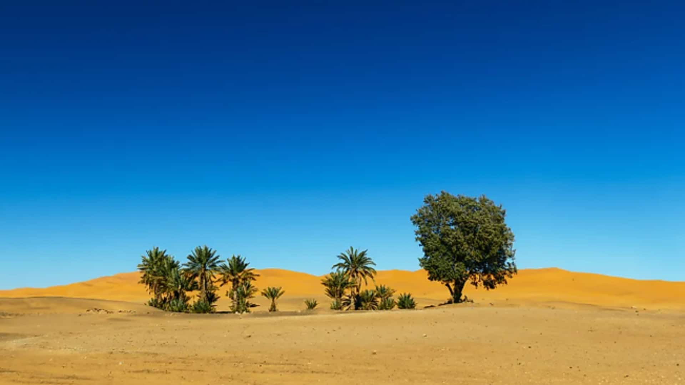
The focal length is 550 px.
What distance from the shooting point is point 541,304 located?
5191 centimetres

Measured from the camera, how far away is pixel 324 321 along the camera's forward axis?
104 feet

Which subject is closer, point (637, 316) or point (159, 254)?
point (637, 316)

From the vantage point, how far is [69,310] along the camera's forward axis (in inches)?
1801

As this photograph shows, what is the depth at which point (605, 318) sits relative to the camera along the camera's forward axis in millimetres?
30672

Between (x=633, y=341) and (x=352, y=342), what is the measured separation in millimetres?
11848

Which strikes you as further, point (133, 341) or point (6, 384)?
point (133, 341)

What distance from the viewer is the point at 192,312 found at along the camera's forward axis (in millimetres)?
48125

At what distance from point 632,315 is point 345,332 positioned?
1793cm

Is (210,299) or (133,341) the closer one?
(133,341)

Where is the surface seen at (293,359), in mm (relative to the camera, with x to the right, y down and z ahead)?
(-1653, 5660, 18500)

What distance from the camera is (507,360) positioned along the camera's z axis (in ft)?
59.4

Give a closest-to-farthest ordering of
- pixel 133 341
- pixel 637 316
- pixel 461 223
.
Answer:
pixel 133 341
pixel 637 316
pixel 461 223

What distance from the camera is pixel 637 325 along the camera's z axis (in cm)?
2770

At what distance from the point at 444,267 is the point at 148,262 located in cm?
2960

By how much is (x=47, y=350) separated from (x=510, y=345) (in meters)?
18.3

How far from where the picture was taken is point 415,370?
53.0 ft

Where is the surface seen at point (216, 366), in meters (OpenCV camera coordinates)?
(-3.90, 5.39, 16.86)

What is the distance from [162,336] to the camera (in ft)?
84.8

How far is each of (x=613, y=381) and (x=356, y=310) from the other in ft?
99.1

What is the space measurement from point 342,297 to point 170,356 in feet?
123

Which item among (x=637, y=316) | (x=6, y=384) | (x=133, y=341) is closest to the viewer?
(x=6, y=384)

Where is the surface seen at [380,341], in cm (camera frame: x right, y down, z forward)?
(159, 629, 2297)
